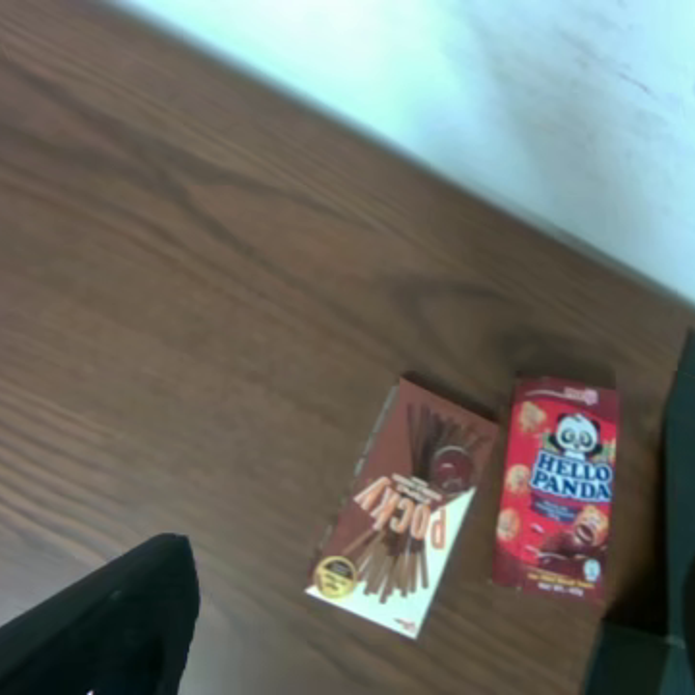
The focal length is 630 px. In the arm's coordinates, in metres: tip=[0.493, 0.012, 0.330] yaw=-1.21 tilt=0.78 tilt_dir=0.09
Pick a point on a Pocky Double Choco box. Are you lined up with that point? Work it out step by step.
Pocky Double Choco box: pixel (381, 562)
Where the gripper would land if lowered vertically: (300, 539)
Offset right in the picture ≈ 0.049 m
Offset up in the picture ≈ -0.014 m
Picture right, in the arm's axes = (cos(yaw), sin(yaw)) = (cos(-1.21), sin(-1.21)) = (0.353, -0.936)
Picture up, in the arm's axes = (-sin(yaw), cos(yaw)) = (0.936, 0.353)
Move = offset right * picture right + offset up * picture up = 0.049 * (0.353, -0.936) + (-0.014) * (0.936, 0.353) = (0.004, -0.051) m
New position = tip + move = (0.493, 0.012) + (0.004, -0.051) = (0.497, -0.039) m
Length of the move = sqrt(0.004^2 + (-0.051)^2) = 0.051 m
Lined up (within 0.02 m)? 0.051 >= 0.02, so no
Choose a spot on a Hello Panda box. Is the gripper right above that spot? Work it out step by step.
Hello Panda box: pixel (553, 529)
Where the gripper would land if lowered vertically: (300, 539)
Offset right in the picture ≈ 0.159 m
Offset up in the picture ≈ 0.007 m
Picture right, in the arm's axes = (cos(yaw), sin(yaw)) = (cos(-1.21), sin(-1.21)) = (0.353, -0.936)
Picture up, in the arm's axes = (-sin(yaw), cos(yaw)) = (0.936, 0.353)
Move = offset right * picture right + offset up * picture up = 0.159 * (0.353, -0.936) + 0.007 * (0.936, 0.353) = (0.063, -0.146) m
New position = tip + move = (0.493, 0.012) + (0.063, -0.146) = (0.556, -0.134) m
Length of the move = sqrt(0.063^2 + (-0.146)^2) = 0.159 m
Lined up (within 0.02 m)? 0.159 >= 0.02, so no
